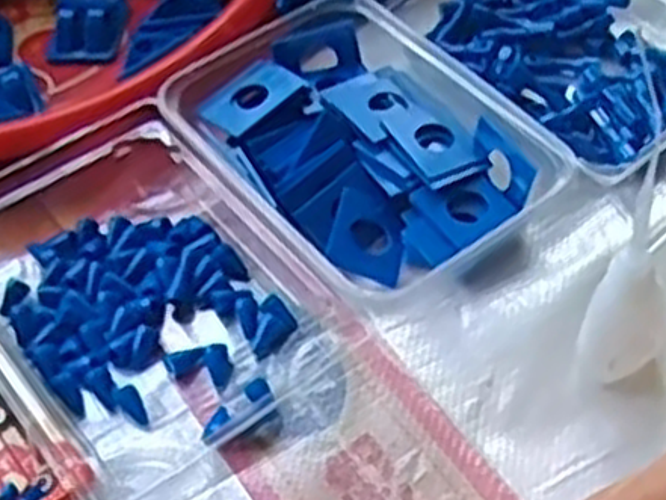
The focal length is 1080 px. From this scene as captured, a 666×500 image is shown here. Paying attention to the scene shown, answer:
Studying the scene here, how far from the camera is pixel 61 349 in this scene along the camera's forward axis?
44.6cm

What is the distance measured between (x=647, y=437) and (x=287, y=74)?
0.752 ft

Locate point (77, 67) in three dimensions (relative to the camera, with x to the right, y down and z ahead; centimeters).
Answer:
(-12.8, -9.2, 56.6)

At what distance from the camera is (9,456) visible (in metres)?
0.423

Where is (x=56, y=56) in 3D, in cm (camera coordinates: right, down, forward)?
(-13.9, -9.8, 57.2)

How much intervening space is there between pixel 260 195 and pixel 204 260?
0.120 feet

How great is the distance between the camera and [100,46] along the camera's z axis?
1.866 ft

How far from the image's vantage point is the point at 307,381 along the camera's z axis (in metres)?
0.424

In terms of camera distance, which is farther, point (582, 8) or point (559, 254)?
point (582, 8)

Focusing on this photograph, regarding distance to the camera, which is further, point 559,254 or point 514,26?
point 514,26

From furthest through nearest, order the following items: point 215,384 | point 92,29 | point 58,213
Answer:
1. point 92,29
2. point 58,213
3. point 215,384

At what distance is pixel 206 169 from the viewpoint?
18.55 inches

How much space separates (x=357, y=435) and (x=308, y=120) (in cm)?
15.0

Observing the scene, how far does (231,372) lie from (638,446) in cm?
16.0

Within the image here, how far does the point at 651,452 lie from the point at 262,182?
0.645ft

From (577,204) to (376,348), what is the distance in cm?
11.5

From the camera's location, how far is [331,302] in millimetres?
442

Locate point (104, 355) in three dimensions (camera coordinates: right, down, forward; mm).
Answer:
(-89, 42, 442)

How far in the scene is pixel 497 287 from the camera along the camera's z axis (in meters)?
0.444

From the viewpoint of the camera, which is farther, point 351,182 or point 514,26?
point 514,26

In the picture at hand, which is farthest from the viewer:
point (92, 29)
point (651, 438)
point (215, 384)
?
point (92, 29)

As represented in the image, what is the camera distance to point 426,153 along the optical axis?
1.545ft

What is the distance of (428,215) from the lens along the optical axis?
456mm
